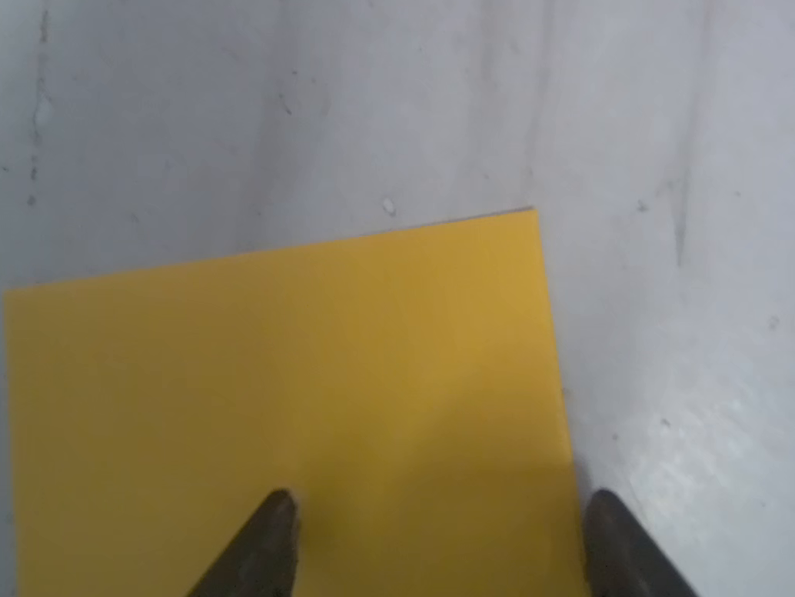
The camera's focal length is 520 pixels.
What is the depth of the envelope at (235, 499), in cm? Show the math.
Real size ≈ 11.1 cm
Edges: (16, 530), (571, 452)
Size in the image = sqrt((571 - 16)^2 + (530 - 452)^2) = 560 px
Distance from the camera = focal length * real size / size in the image = 520 * 11.1 / 560 = 10.3 cm
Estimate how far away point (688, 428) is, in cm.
9.9
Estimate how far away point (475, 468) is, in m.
0.100
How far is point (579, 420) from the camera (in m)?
0.100
